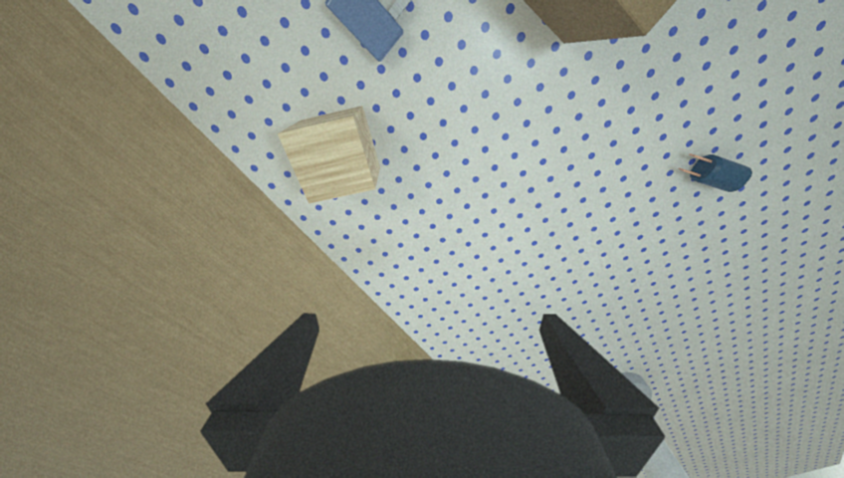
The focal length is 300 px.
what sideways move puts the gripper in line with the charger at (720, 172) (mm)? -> 240 millimeters right.
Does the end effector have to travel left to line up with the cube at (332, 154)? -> Yep.
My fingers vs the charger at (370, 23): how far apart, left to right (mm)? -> 38 millimeters left.
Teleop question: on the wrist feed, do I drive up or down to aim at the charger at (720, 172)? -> Up.
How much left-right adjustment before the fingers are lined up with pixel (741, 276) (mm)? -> 359 millimeters right.
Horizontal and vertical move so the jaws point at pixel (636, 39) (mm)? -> 148 millimeters right / 109 millimeters up.
